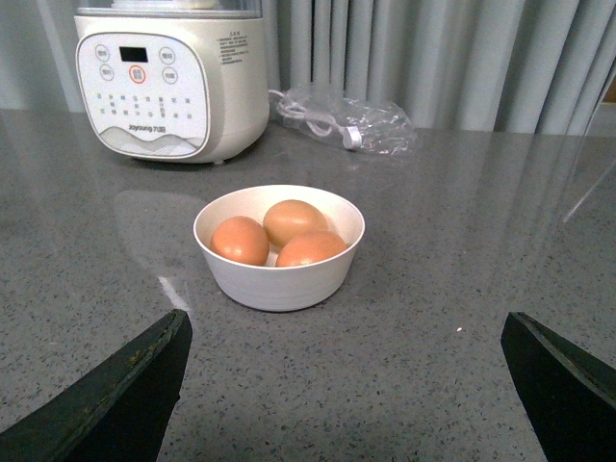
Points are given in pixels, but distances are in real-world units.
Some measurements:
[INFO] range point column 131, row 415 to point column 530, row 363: 8.8 cm
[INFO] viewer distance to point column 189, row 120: 42.0 cm
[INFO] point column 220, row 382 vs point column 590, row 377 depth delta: 13.6 cm
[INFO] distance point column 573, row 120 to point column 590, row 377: 74.2 cm
